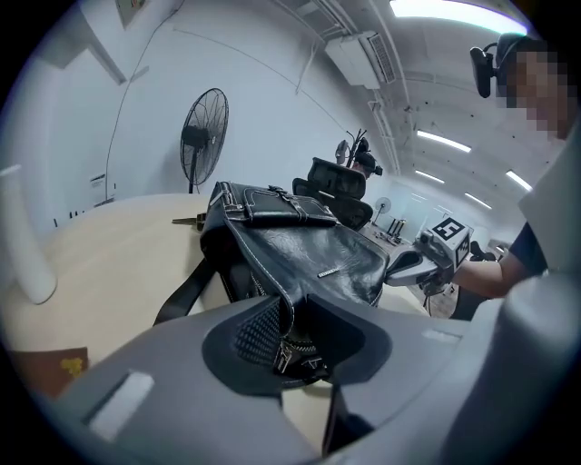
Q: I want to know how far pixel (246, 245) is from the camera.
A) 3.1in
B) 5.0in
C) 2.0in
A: B
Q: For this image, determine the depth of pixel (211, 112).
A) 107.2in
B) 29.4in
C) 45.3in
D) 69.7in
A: B
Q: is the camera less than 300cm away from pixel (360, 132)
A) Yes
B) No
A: A
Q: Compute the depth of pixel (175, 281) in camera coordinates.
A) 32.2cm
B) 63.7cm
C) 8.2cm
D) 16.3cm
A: D
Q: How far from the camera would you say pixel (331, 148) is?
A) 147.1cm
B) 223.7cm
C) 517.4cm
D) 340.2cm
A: B
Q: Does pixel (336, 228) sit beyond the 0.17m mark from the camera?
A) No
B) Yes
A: B
